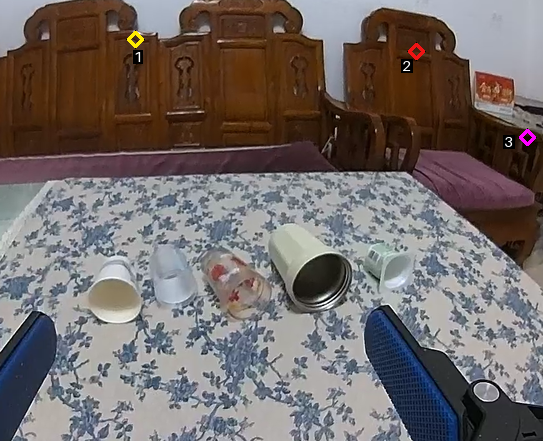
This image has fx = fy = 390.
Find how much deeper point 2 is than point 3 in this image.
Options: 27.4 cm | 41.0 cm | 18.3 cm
27.4 cm
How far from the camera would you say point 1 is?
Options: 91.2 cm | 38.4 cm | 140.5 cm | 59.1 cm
140.5 cm
